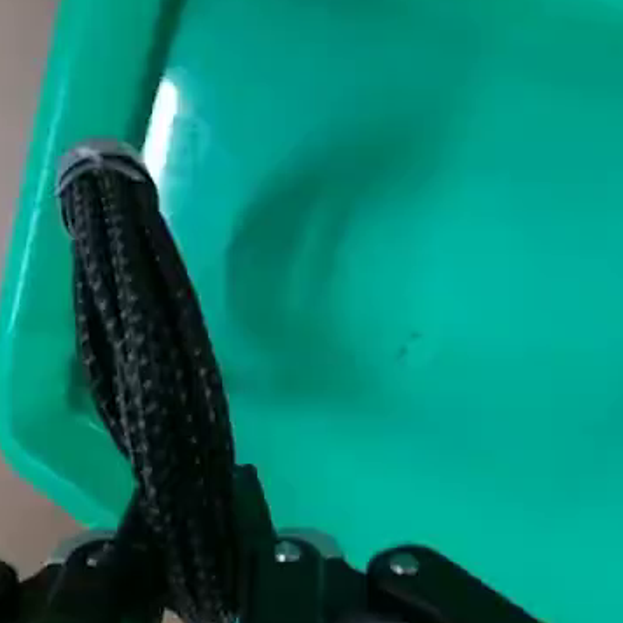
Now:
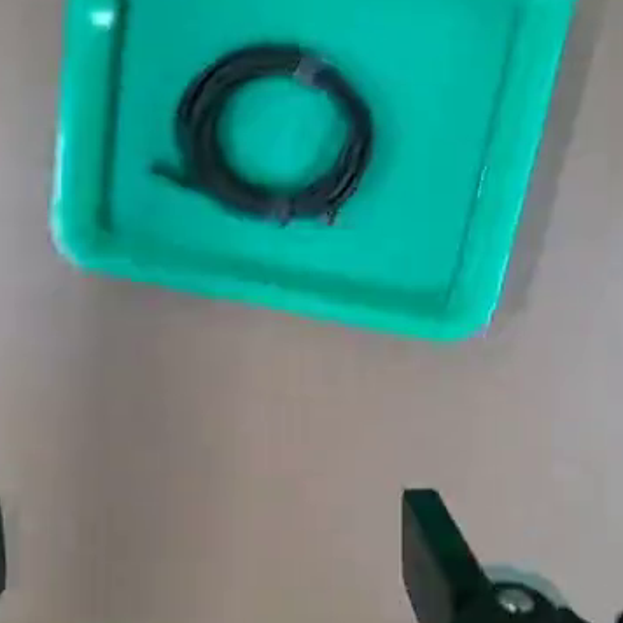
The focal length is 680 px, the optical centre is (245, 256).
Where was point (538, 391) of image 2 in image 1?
out of view
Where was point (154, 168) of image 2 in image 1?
hidden
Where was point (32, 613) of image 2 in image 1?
out of view
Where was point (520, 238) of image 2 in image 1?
out of view
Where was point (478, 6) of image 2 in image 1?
out of view
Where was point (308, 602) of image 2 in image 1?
out of view
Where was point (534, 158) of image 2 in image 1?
out of view
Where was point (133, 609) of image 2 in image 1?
out of view
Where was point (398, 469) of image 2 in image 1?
out of view
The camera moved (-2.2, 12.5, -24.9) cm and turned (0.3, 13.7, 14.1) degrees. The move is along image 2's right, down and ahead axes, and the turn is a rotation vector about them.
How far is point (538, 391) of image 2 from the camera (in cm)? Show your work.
Same point in image 1: out of view, so can't triangulate
Estimated depth ≈ 50.7 cm
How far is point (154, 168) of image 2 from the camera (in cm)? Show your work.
Same point in image 1: hidden, so can't triangulate
Estimated depth ≈ 52.6 cm
